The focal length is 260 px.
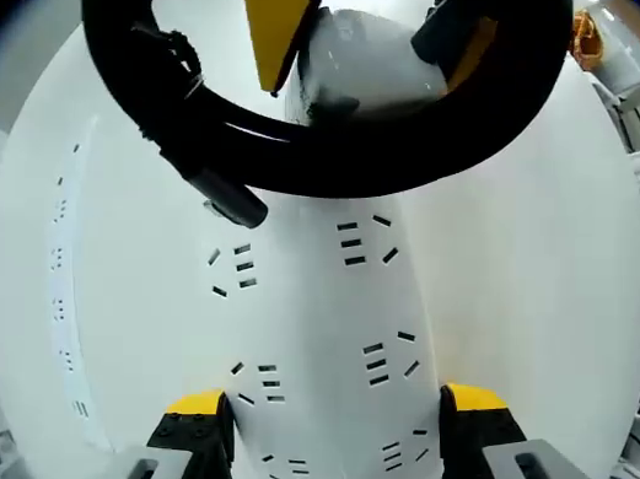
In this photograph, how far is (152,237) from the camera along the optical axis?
13.3cm

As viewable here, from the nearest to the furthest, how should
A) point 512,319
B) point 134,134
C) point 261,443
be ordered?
1. point 261,443
2. point 512,319
3. point 134,134

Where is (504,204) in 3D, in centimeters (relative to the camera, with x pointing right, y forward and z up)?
(10.9, 12.6, 2.5)

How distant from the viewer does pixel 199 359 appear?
0.389 feet

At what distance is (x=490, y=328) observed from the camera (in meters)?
0.11

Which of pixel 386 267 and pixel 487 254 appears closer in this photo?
pixel 386 267

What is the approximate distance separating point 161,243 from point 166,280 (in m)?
0.02

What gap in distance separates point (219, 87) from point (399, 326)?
0.18m

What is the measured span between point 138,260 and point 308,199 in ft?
0.38

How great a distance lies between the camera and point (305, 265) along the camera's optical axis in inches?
3.74

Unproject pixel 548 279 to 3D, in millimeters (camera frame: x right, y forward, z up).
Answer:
(144, 116, -20)

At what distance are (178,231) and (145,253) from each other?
0.03 meters

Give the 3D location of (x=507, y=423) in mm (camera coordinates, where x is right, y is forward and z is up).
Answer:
(62, 52, -58)

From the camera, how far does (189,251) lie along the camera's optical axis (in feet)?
0.43

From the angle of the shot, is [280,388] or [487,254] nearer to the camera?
[280,388]

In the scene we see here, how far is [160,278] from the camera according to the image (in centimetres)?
12.8

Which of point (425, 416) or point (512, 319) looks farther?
point (512, 319)

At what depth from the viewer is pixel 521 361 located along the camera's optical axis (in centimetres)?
10.8

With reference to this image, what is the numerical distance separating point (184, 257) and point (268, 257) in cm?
6.4

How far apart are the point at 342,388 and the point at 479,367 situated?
0.09 metres

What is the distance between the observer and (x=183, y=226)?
0.13m

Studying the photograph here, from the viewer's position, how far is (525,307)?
114 millimetres

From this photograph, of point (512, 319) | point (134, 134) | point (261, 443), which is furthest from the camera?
point (134, 134)
